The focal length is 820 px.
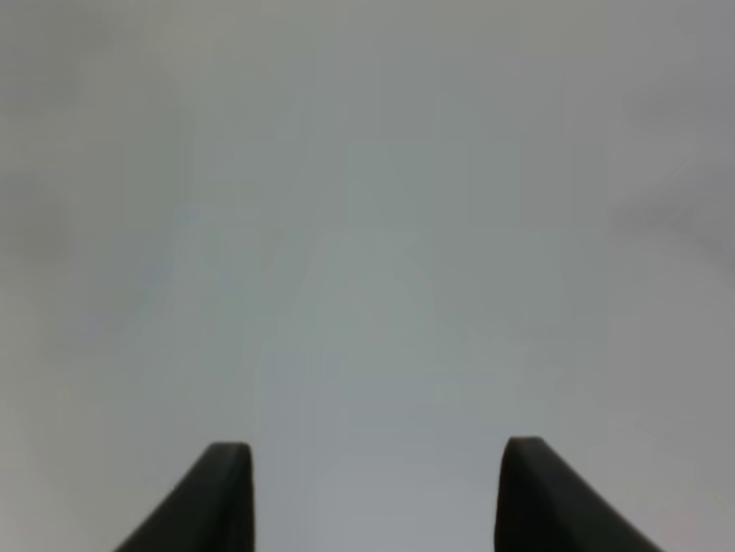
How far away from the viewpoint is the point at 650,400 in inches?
9.83

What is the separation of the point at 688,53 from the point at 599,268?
0.069 metres

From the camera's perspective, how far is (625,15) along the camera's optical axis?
0.836ft

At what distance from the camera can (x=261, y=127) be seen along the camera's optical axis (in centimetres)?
26.2

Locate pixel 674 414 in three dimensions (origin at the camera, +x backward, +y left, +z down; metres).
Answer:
(-0.249, -0.091, 0.041)

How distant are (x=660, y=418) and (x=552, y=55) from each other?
0.374 feet

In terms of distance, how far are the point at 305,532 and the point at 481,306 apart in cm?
8.9

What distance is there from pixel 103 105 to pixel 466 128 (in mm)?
116

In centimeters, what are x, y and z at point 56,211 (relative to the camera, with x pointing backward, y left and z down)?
(-26.7, 10.1, -2.1)

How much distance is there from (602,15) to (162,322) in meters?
0.166

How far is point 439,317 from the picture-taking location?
0.839ft

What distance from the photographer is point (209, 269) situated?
10.31 inches

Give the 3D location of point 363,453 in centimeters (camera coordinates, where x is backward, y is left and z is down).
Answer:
(-25.5, 0.1, 5.5)

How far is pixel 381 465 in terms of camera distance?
255mm

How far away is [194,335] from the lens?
10.29 inches

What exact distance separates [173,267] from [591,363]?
13.3 centimetres

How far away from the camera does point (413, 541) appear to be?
25.2cm

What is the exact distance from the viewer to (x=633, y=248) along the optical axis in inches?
9.94
